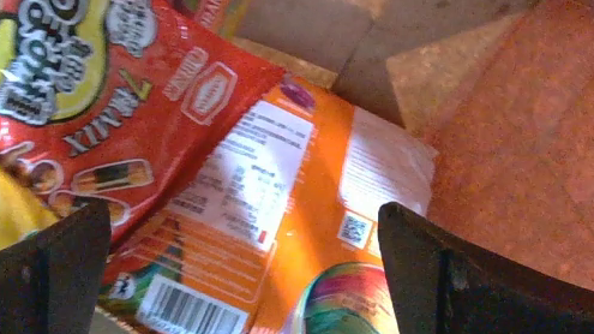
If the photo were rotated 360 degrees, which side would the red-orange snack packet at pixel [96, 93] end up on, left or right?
left
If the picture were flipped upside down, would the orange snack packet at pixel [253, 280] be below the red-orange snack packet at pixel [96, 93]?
no
